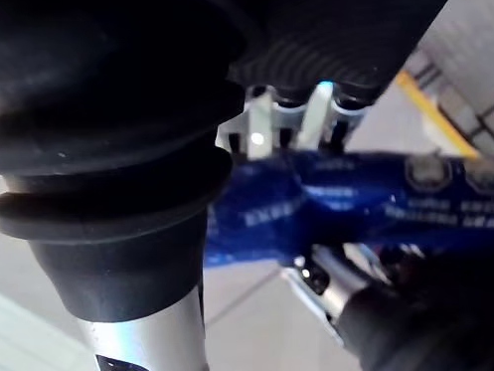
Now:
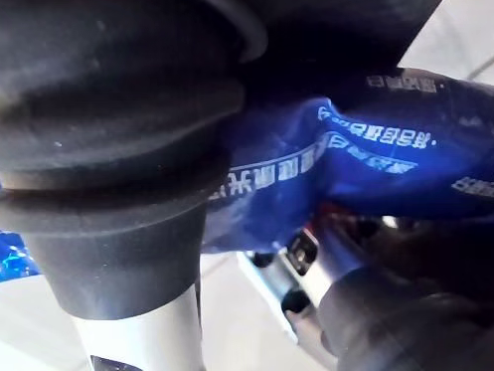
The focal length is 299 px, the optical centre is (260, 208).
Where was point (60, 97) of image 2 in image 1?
on the gripper
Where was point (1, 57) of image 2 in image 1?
on the gripper
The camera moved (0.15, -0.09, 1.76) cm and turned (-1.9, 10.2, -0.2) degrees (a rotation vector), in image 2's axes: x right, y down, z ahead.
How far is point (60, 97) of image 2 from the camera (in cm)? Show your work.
Match in image 1: it moves with the camera, so can't triangulate
Depth ≈ 4.3 cm
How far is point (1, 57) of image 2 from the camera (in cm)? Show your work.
Match in image 1: it moves with the camera, so can't triangulate
Depth ≈ 4.1 cm
